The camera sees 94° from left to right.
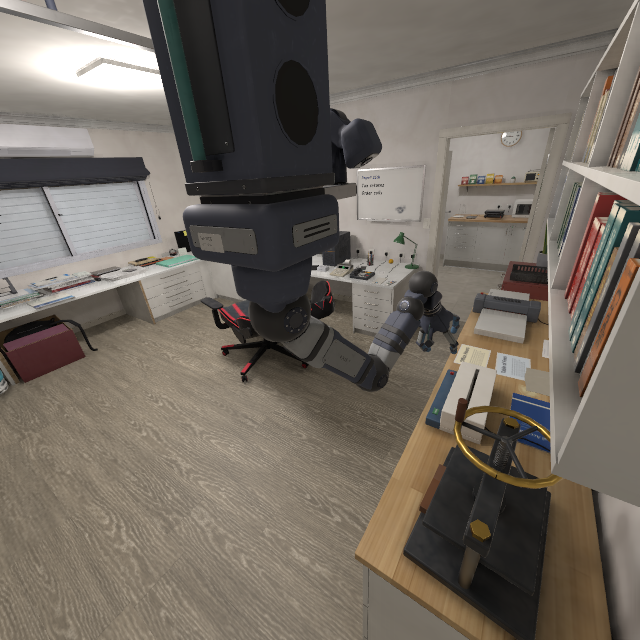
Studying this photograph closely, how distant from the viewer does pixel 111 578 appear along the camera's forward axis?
5.046 feet

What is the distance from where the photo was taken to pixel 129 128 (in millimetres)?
4224

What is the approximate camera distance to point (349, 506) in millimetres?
1790

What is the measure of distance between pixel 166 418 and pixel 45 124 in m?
3.866

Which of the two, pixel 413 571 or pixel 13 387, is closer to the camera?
pixel 413 571

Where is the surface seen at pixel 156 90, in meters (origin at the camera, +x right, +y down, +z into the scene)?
(-1.571, -2.205, 2.831)

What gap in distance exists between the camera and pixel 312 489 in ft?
6.235

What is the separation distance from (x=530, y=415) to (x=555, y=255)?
2.216 feet

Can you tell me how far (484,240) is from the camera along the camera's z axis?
5.240 metres

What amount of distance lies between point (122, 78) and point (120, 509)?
3.174m

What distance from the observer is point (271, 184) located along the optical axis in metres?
0.338

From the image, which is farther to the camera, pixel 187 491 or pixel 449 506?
pixel 187 491

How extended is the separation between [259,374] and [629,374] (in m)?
2.929

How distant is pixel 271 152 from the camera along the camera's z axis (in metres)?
0.331

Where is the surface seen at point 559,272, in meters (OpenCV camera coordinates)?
(0.731, -0.145, 0.899)

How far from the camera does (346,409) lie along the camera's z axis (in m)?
2.516

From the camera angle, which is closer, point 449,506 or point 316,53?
point 316,53

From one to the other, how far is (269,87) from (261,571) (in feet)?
6.499

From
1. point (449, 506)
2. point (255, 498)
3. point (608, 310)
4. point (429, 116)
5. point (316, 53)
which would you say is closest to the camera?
point (316, 53)

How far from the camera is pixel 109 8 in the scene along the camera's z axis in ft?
4.842

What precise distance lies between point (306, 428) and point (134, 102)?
3832mm

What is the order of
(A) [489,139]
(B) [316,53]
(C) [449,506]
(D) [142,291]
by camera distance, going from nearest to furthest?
(B) [316,53] → (C) [449,506] → (D) [142,291] → (A) [489,139]

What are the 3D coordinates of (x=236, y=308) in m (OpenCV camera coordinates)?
(-0.924, -0.127, 3.261)
